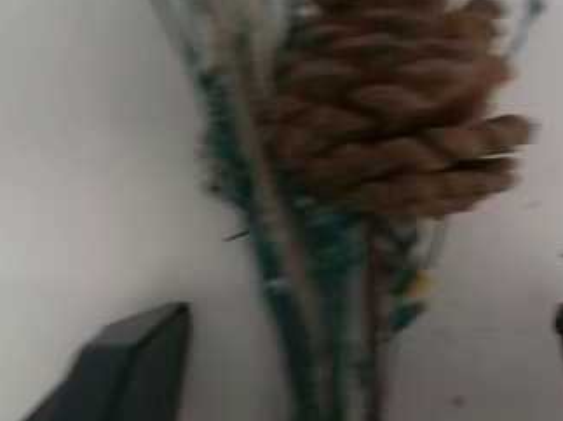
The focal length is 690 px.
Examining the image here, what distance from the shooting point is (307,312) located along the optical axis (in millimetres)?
101

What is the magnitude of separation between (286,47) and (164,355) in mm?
57

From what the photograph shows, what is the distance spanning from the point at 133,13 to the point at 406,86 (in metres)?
0.054

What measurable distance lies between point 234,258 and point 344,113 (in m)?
0.031

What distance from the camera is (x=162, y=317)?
9.9 centimetres

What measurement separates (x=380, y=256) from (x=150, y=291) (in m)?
0.037

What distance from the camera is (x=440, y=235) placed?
0.393 feet

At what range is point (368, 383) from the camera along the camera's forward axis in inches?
3.93

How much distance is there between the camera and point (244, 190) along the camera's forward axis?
0.112 m

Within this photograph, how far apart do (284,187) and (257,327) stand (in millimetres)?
23

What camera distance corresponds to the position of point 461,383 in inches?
4.34

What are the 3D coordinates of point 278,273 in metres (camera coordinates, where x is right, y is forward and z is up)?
(0.000, 0.106, -0.010)

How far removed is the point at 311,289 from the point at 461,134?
0.102 feet

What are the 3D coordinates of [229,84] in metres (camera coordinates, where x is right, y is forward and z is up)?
(-0.009, 0.119, 0.021)

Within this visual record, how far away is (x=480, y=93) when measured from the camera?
0.100m

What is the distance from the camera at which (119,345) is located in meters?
0.081

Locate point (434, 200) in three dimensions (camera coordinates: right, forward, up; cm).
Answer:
(2.2, 9.8, 0.1)

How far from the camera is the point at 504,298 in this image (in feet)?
0.384
